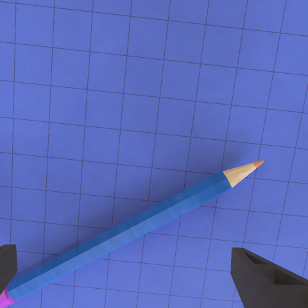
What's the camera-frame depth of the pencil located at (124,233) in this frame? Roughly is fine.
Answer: 4 in
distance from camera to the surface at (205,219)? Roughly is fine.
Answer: 4 in
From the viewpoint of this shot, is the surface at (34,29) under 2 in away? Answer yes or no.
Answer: no
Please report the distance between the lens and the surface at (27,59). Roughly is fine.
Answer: 4 in
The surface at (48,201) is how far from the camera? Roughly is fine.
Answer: 4 in
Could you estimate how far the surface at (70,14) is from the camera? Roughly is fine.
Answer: 4 in
